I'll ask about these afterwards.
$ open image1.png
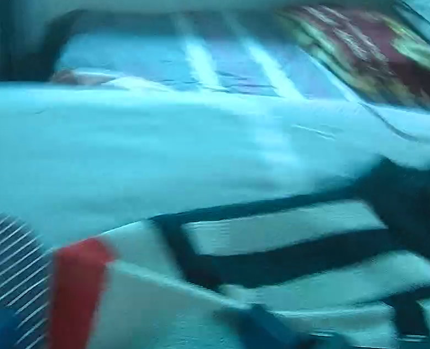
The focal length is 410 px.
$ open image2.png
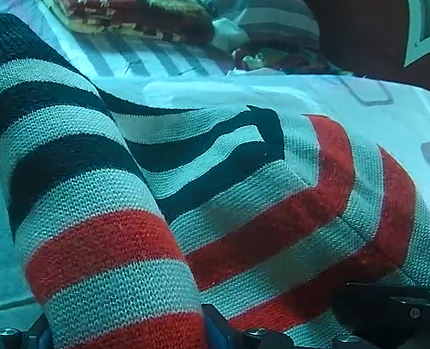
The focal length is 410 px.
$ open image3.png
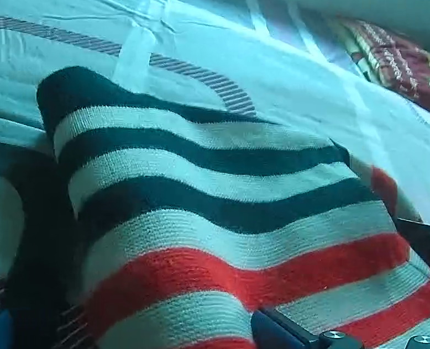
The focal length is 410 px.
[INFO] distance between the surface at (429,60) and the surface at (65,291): 178.7 cm
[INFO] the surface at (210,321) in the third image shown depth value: 11.5 cm
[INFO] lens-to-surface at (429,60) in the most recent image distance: 153.8 cm
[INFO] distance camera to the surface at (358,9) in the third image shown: 181.3 cm
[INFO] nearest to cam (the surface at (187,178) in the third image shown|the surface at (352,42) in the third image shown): The surface at (187,178) in the third image shown
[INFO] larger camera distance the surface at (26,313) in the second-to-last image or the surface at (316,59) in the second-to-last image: The surface at (316,59) in the second-to-last image
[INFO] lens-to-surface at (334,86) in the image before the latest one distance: 61.5 cm
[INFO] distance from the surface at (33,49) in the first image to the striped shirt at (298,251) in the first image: 146.1 cm
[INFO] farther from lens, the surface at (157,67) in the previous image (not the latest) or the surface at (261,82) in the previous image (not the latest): The surface at (157,67) in the previous image (not the latest)
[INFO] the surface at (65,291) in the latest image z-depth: 15.7 cm
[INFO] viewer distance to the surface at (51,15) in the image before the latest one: 111.2 cm
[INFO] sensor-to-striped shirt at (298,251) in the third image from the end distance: 17.8 cm
